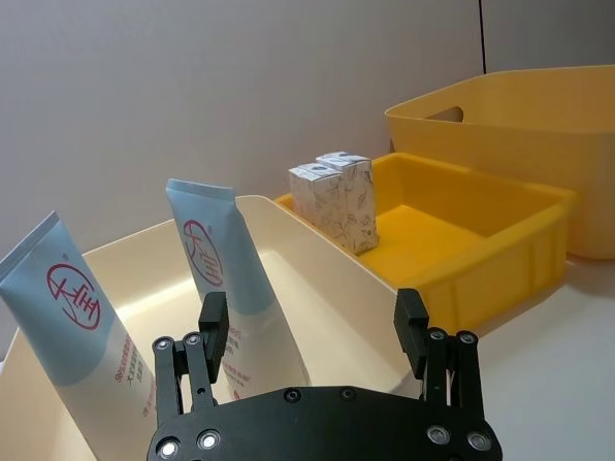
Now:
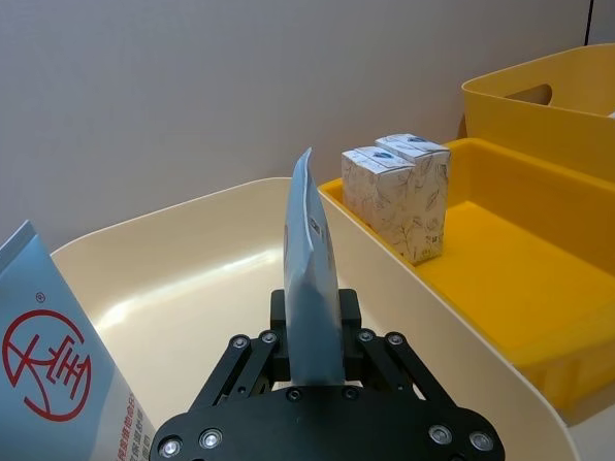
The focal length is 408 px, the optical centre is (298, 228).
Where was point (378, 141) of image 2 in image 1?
[317, 159]
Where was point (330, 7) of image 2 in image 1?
[270, 59]
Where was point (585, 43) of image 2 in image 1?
[484, 72]
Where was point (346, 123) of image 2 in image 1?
[293, 148]
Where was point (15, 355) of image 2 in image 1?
[54, 285]
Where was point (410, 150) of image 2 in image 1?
[339, 162]
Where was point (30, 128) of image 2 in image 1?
[35, 169]
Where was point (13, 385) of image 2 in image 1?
[55, 299]
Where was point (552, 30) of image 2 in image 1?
[454, 64]
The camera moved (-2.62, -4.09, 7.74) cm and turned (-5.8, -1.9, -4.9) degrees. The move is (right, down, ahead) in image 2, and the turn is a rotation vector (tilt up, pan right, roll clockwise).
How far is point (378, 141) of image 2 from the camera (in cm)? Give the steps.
In image 1: (317, 159)
Lens distortion: small
Corrected for the turn = (317, 159) rotated by (5.8, 1.9, 4.9) degrees = (339, 118)
Shift in x = 339 - 378 = -39 px
Pixels from centre = 339 - 298 = 41 px
Depth = (focal length · move right - pixels from centre · move ahead) / shift = (408 · (-2.62) - 41 · 7.74) / (-39) = (-1068.96 - 317.34) / (-39) = -1386.3 / (-39) = 35.5 cm
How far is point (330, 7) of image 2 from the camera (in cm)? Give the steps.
In image 1: (270, 59)
Lens distortion: small
Corrected for the turn = (270, 59) rotated by (5.8, 1.9, 4.9) degrees = (300, 7)
Shift in x = 300 - 330 = -30 px
Pixels from centre = 300 - 298 = 2 px
Depth = (focal length · move right - pixels from centre · move ahead) / shift = (408 · (-2.62) - 2 · 7.74) / (-30) = (-1068.96 - 15.48) / (-30) = -1084.44 / (-30) = 36.1 cm
